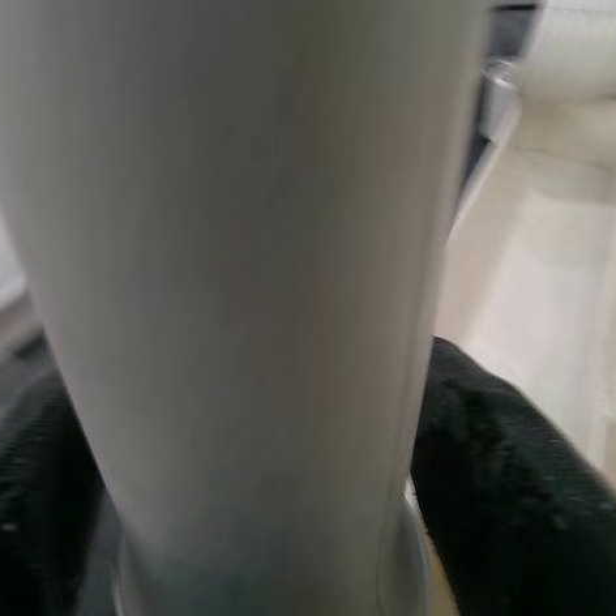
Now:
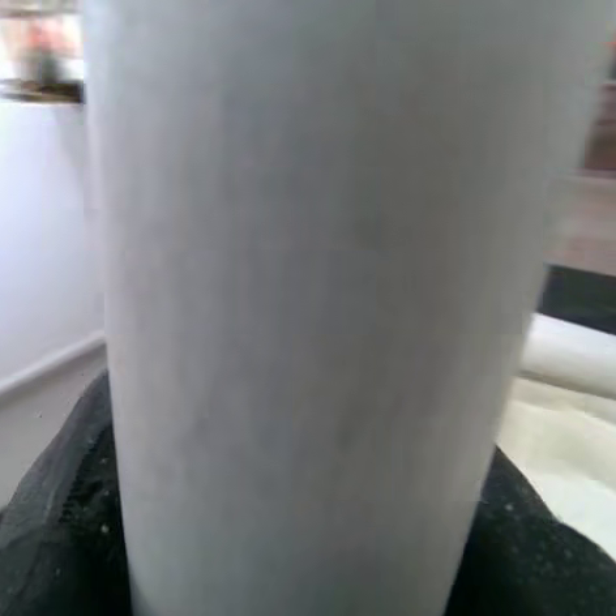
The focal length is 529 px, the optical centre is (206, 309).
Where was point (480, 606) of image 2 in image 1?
on the gripper
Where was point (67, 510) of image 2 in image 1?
on the gripper
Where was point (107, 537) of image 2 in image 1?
on the gripper
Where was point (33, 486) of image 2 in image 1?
on the gripper
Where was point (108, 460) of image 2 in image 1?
on the gripper
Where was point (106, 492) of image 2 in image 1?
on the gripper
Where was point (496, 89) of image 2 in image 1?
out of view
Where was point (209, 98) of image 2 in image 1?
out of view
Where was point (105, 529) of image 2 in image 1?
on the gripper
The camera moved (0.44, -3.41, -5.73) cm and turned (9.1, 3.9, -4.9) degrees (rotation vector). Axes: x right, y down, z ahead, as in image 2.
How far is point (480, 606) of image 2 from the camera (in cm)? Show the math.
Same point in image 1: it moves with the camera, so can't triangulate
Depth ≈ 5.9 cm
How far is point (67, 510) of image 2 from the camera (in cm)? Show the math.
Same point in image 1: it moves with the camera, so can't triangulate
Depth ≈ 6.0 cm
